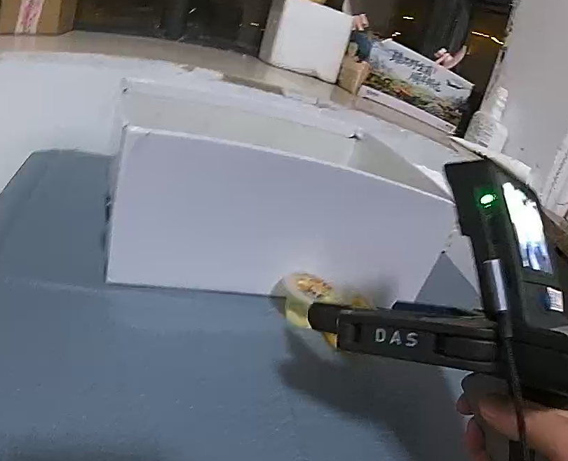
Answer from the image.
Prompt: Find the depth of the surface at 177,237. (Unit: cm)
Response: Around 29 centimetres.

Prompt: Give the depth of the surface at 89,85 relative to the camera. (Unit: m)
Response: Close to 0.51 metres.

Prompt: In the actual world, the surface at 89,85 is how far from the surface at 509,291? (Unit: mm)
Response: 523 millimetres or so.

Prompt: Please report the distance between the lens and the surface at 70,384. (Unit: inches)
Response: It's roughly 8 inches from the lens.

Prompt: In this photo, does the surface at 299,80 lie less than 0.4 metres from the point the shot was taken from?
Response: No.

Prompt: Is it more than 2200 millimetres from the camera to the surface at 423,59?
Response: No.

